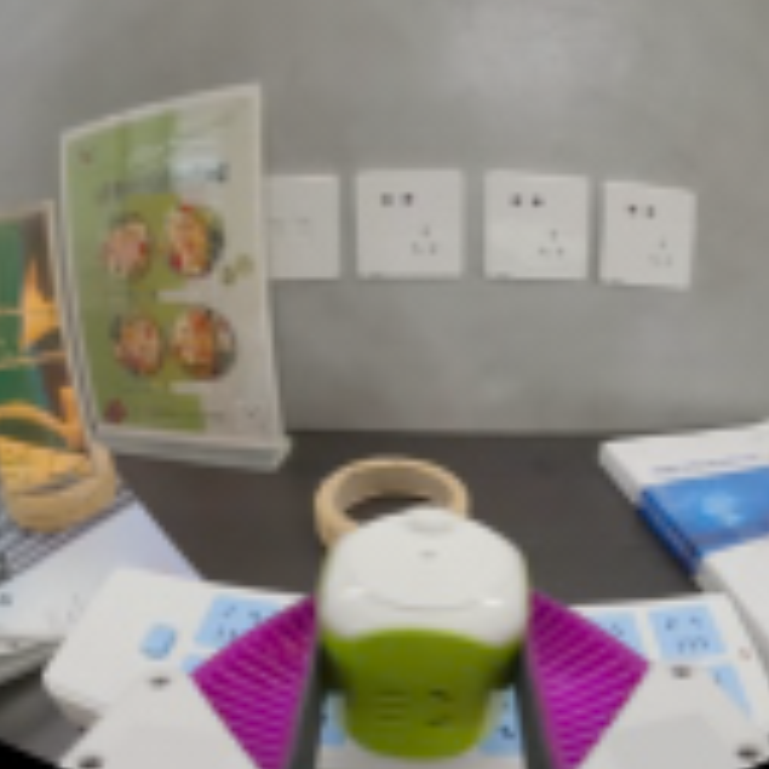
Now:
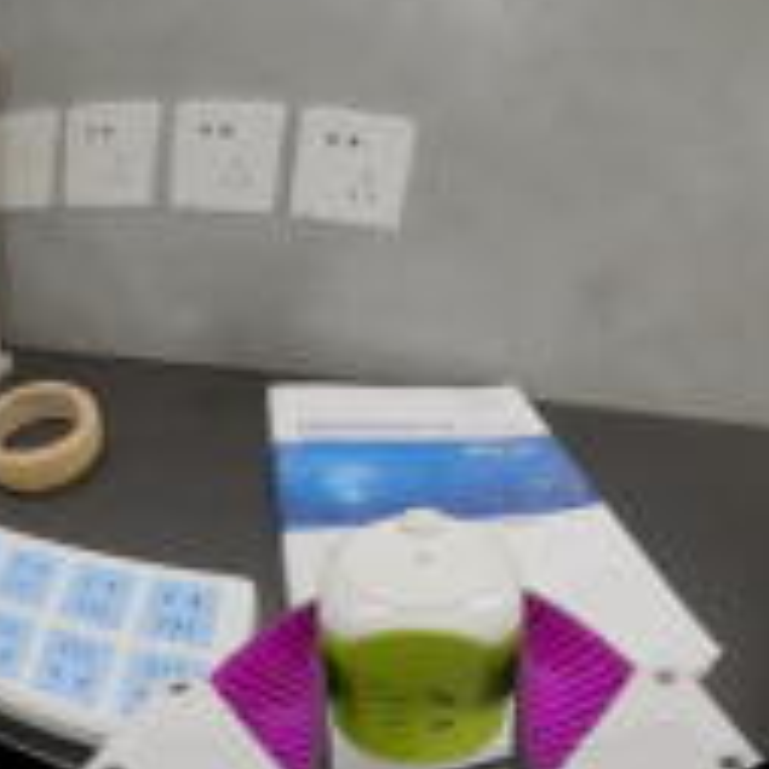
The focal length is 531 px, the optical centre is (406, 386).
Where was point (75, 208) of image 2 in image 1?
[371, 279]
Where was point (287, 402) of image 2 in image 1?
[630, 453]
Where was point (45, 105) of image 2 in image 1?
[320, 168]
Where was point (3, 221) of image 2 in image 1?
[276, 292]
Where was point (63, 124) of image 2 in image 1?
[348, 189]
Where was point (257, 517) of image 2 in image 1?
[655, 555]
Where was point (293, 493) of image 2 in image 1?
[689, 524]
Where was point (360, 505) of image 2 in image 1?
[741, 525]
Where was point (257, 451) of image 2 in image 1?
[617, 500]
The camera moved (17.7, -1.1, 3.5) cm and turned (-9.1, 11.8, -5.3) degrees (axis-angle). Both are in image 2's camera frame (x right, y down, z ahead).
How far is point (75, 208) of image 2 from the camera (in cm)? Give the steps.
In image 1: (371, 279)
Lens distortion: too large to triangulate
Depth by eye ≈ 36.9 cm
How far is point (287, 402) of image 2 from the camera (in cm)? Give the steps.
In image 1: (630, 453)
Lens distortion: too large to triangulate
Depth by eye ≈ 39.1 cm
